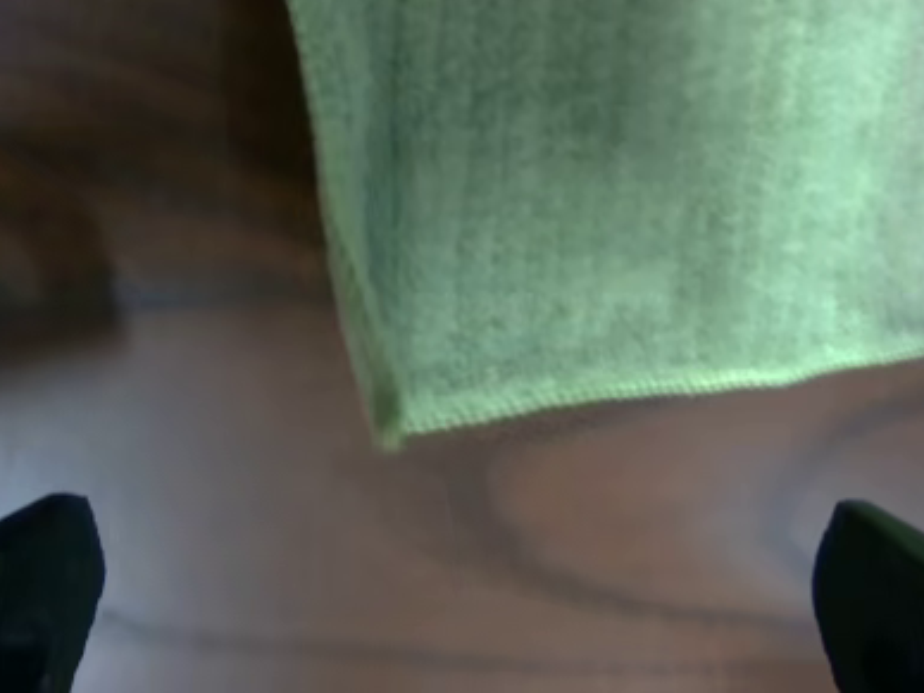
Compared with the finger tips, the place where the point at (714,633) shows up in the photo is lower.
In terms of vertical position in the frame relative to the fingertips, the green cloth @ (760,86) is further up.
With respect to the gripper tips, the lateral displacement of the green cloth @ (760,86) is 67 mm right.
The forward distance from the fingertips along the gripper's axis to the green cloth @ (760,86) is 95 mm.
